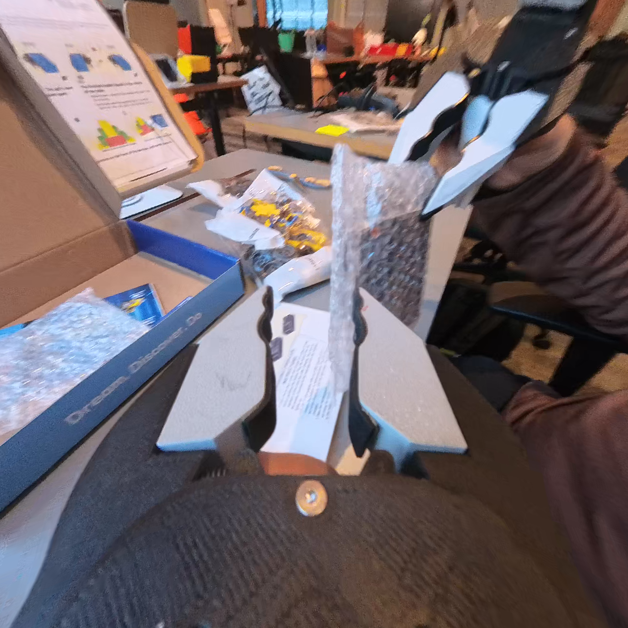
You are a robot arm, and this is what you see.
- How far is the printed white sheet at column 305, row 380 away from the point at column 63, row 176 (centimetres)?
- Roughly 43.6cm
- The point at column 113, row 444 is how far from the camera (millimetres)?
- Roughly 62mm
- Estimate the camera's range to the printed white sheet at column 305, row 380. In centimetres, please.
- Roughly 29.0cm
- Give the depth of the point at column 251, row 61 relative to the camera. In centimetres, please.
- Roughly 366.5cm
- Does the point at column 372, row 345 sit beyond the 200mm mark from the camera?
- Nope
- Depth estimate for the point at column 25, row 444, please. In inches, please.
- Roughly 7.8in
